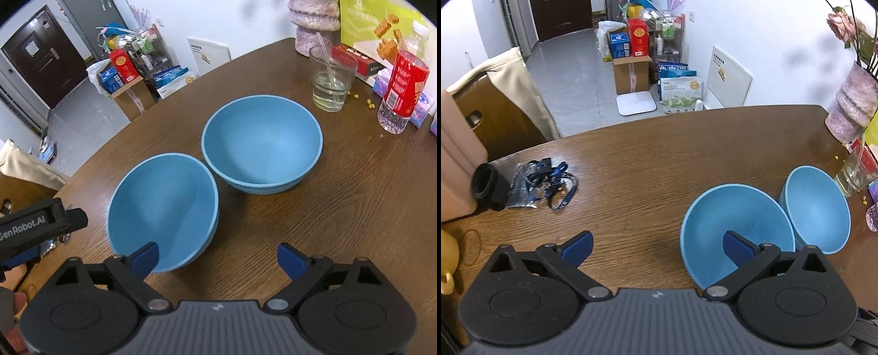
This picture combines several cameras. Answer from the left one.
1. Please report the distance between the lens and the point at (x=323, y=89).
28.0 centimeters
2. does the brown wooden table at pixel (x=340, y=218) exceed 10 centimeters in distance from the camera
Yes
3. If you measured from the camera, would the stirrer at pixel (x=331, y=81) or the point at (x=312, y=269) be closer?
The point at (x=312, y=269)
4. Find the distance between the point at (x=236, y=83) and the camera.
40.3 centimeters
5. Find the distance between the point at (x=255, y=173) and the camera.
29.2 centimeters
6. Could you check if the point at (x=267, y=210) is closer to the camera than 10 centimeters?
No
